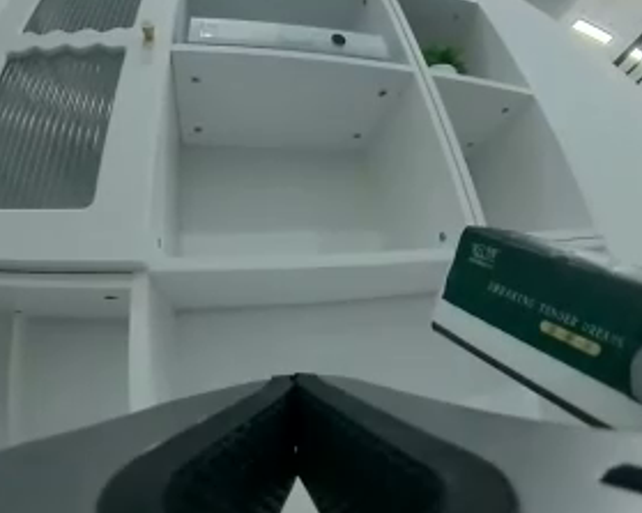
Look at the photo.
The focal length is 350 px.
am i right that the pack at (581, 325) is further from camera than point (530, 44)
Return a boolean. false
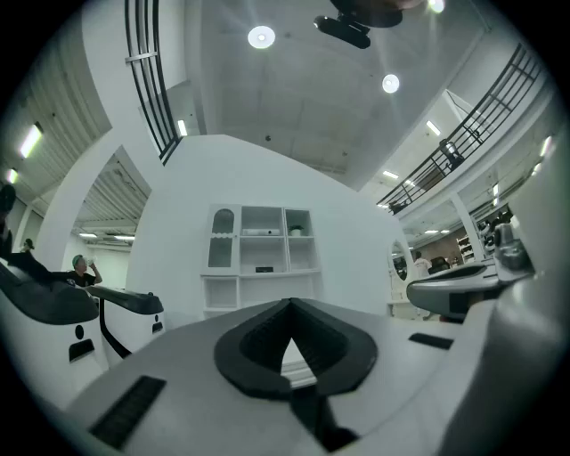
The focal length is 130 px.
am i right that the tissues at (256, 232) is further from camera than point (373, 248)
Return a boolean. false
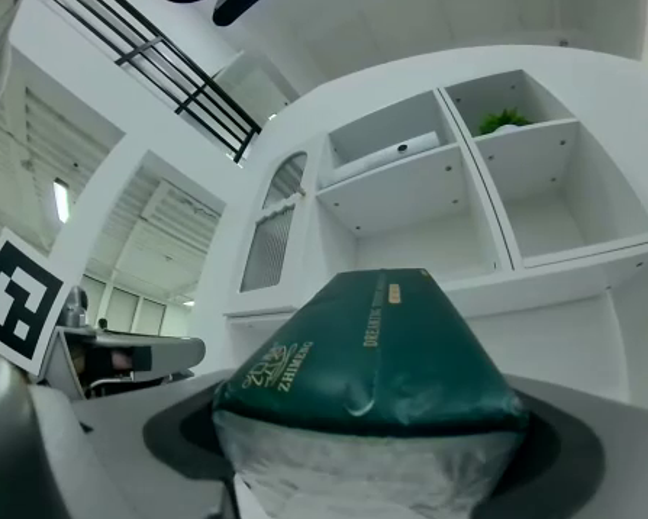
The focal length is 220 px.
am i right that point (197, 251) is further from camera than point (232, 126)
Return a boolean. true
